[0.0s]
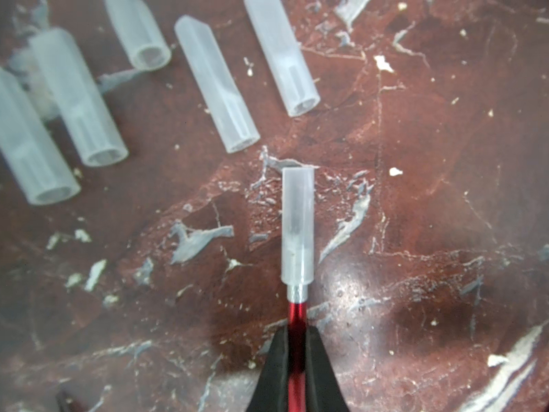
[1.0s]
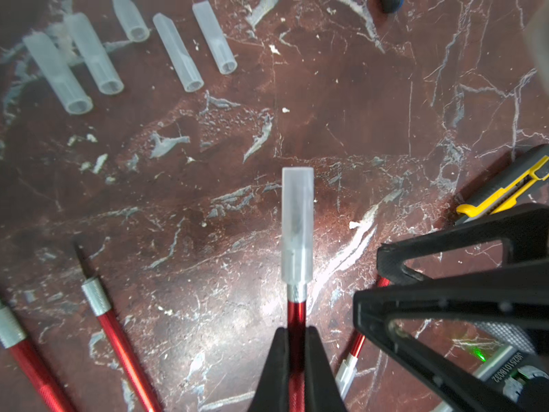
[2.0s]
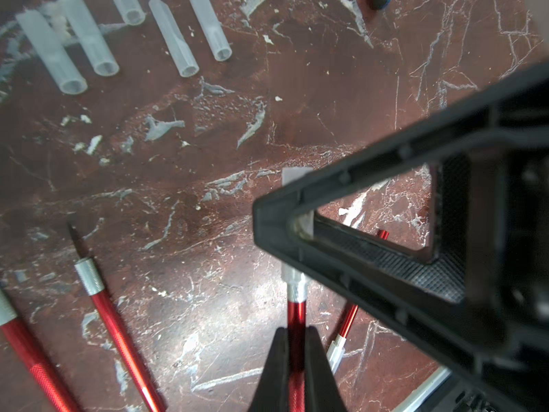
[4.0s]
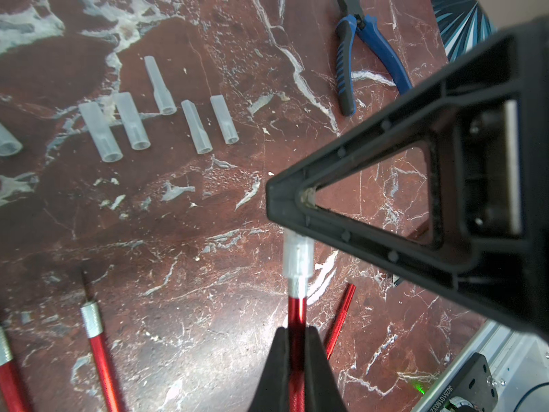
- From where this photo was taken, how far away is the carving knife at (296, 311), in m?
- Around 0.088m.
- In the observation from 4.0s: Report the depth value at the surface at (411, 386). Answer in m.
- Around 0.263m.
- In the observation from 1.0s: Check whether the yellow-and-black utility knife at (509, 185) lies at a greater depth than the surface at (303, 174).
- Yes
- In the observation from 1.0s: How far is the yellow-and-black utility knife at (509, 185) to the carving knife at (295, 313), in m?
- Approximately 0.245m.
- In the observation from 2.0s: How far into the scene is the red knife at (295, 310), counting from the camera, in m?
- I'd estimate 0.087m.
